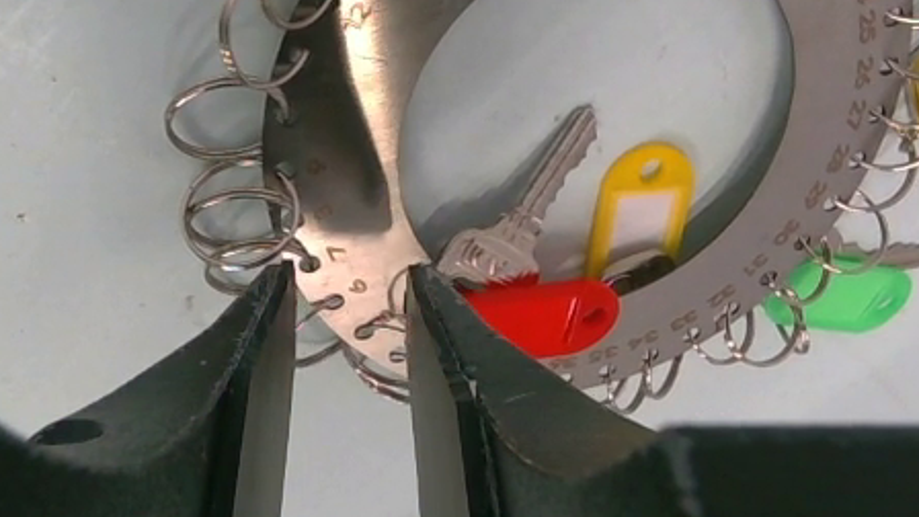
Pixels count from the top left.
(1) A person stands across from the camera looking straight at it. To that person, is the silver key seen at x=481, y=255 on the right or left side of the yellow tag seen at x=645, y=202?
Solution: right
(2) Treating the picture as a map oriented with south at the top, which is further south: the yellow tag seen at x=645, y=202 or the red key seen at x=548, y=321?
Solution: the yellow tag
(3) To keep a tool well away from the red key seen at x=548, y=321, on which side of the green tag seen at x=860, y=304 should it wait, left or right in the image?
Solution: right
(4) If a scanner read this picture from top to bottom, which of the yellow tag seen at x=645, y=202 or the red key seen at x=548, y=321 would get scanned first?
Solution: the yellow tag
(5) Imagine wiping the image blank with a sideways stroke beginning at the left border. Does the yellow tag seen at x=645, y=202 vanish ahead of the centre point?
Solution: no
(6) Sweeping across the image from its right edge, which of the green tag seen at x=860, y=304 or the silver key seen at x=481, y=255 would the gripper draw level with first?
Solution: the green tag
